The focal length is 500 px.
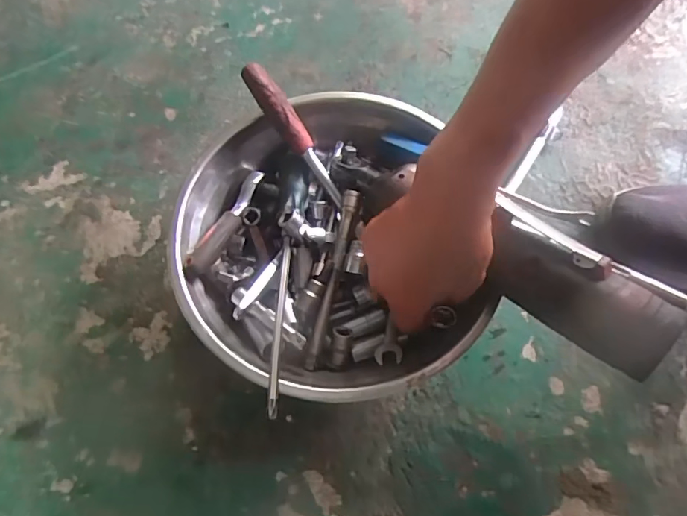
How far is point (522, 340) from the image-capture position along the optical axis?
447mm

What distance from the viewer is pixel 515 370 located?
1.436 feet

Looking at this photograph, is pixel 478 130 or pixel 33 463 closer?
pixel 478 130

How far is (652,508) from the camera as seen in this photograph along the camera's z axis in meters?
0.397

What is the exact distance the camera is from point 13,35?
57.0cm

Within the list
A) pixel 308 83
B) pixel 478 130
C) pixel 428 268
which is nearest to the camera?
pixel 478 130

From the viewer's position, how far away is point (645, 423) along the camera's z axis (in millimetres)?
422

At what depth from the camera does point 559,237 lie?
0.349 metres

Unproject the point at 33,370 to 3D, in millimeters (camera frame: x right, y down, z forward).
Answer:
(-265, 97, 425)

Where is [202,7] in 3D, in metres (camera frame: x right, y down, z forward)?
(-0.169, -0.299, 0.595)

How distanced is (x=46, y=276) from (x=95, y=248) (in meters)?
0.048

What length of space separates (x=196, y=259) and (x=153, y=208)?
131 mm

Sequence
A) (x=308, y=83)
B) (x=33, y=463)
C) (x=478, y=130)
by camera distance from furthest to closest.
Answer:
(x=308, y=83) > (x=33, y=463) > (x=478, y=130)

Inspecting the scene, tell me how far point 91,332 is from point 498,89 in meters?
0.387

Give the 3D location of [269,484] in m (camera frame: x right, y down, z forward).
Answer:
(-0.059, 0.181, 0.398)

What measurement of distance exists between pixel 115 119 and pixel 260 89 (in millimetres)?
213

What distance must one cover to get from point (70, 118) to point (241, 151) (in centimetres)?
20.9

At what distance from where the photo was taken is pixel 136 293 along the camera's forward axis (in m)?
0.459

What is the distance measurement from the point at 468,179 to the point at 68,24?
1.760 ft

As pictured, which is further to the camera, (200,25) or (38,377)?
(200,25)

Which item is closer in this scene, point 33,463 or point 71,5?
point 33,463

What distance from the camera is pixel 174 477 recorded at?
15.63 inches

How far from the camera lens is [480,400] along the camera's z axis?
0.425 m
